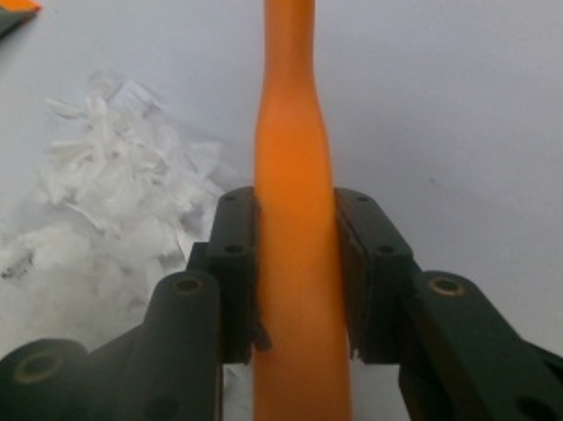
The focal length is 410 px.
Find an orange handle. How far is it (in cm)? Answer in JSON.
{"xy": [301, 375], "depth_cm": 7.7}
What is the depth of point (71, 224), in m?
0.183
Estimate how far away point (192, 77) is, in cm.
21.0
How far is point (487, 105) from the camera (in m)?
0.187
